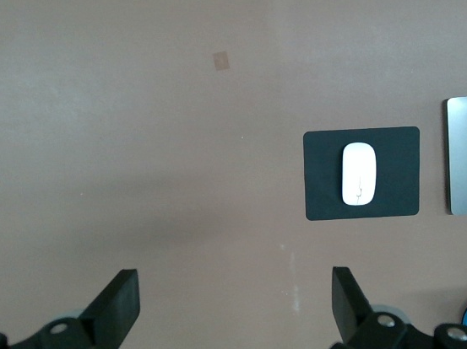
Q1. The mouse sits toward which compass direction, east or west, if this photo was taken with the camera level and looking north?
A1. east

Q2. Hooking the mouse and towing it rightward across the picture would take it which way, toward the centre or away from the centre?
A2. away from the centre

